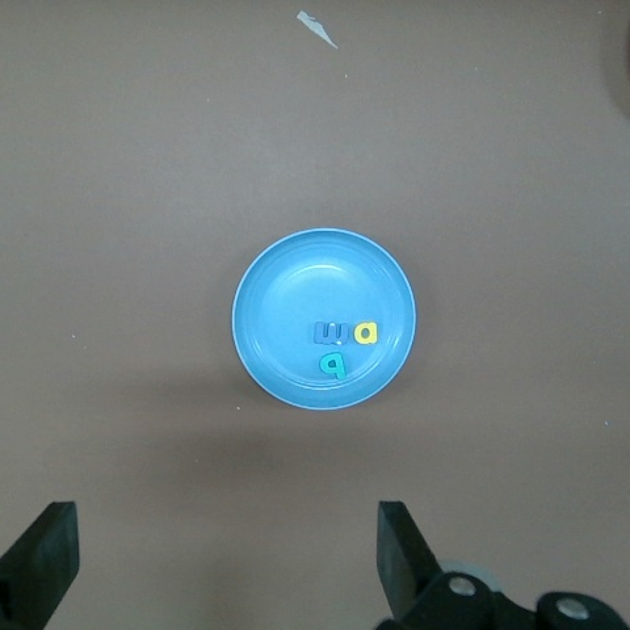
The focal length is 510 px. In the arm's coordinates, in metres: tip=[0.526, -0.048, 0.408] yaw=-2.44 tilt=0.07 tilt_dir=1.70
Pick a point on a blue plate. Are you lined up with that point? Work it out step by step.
Blue plate: pixel (323, 318)
Going straight down, the gripper lands at: (266, 322)
Error right in the image ≈ 0.063 m
Error up in the image ≈ 0.003 m
Image right, in the arm's axes = (cos(yaw), sin(yaw)) = (cos(-2.44), sin(-2.44)) = (-0.764, -0.645)
Image up, in the arm's axes = (-sin(yaw), cos(yaw)) = (0.645, -0.764)
Move = error right × image right + error up × image up = 0.063 × (-0.764, -0.645) + 0.003 × (0.645, -0.764) = (-0.046, -0.043) m
New position = tip + move = (0.526, -0.048) + (-0.046, -0.043) = (0.480, -0.091) m
Length of the move = √((-0.046)² + (-0.043)²) = 0.063 m
Lined up (within 0.02 m)? 0.063 ≥ 0.02, so no
